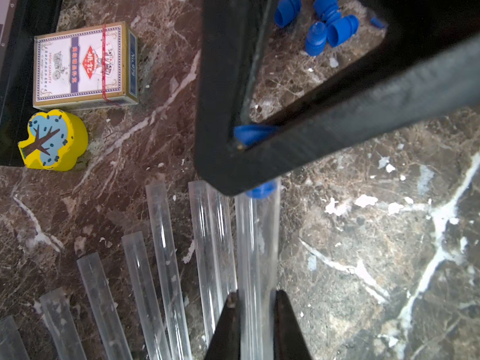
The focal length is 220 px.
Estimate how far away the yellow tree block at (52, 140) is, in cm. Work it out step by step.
Physical size ~ 4.9 cm
Edge pixels: (50, 169), (56, 109)
Size in pixels = sqrt((56 - 50)**2 + (169 - 109)**2) = 60 px
Depth = focal length * physical size / size in pixels = 220 * 4.9 / 60 = 18.0 cm
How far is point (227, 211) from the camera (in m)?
0.177
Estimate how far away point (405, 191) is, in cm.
16.0
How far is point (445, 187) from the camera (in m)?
0.157
